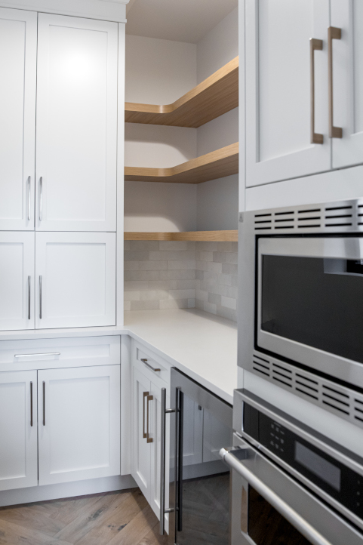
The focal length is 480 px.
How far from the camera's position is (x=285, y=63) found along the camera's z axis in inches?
40.8

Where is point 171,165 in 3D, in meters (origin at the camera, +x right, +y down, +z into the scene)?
(-0.07, -0.71, 3.16)

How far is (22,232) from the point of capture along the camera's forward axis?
93.2 inches

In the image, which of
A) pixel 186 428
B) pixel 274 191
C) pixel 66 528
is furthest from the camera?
pixel 66 528

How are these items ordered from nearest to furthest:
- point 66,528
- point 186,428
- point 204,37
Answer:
point 186,428 → point 66,528 → point 204,37

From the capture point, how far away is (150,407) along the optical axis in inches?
85.8

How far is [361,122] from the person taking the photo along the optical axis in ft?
2.68

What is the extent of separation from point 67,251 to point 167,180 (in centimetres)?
88

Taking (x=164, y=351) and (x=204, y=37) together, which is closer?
(x=164, y=351)

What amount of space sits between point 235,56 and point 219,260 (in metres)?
1.18

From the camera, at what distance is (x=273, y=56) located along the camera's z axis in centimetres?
108

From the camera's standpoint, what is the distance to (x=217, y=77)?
6.95ft

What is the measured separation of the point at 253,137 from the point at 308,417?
0.65m

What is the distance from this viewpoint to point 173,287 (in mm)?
3187

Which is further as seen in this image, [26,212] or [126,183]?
[126,183]

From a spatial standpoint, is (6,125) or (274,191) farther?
(6,125)

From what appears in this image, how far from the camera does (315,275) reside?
0.95m

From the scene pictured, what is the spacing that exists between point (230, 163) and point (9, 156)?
3.58 feet

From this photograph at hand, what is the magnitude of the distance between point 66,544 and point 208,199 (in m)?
1.98

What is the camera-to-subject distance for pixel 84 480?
2531mm

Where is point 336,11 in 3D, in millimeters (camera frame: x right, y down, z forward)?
(279, -471, 850)

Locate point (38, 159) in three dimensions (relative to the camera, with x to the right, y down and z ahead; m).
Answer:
(-0.72, -0.57, 2.37)

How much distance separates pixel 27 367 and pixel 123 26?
1837 millimetres
